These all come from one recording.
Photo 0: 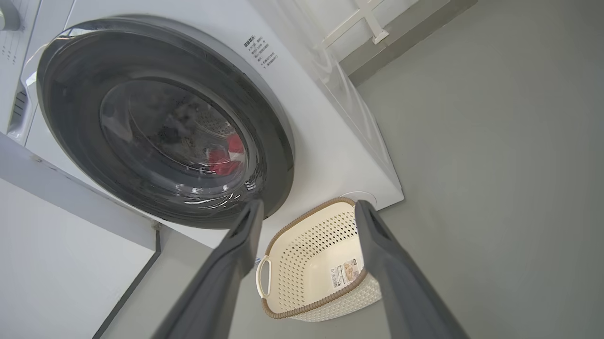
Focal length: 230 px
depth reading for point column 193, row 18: 31 centimeters
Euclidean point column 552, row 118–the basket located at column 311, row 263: 64 centimeters
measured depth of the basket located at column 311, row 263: 65 centimeters
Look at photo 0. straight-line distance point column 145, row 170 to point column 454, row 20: 117 centimeters
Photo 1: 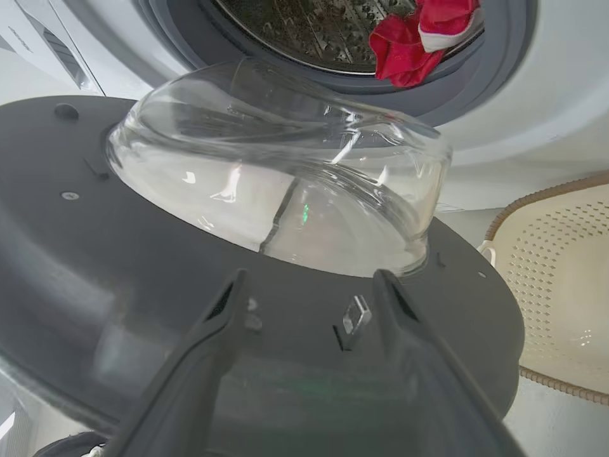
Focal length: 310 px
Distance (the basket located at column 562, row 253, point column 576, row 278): 5 centimeters
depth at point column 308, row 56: 39 centimeters
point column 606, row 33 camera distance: 18 centimeters
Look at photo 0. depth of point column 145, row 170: 53 centimeters
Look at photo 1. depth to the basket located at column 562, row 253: 41 centimeters
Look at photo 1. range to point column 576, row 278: 42 centimeters
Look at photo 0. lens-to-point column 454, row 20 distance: 87 centimeters
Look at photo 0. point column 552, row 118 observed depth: 45 centimeters
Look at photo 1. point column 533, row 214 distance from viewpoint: 41 centimeters
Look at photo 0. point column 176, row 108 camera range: 51 centimeters
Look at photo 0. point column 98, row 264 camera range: 160 centimeters
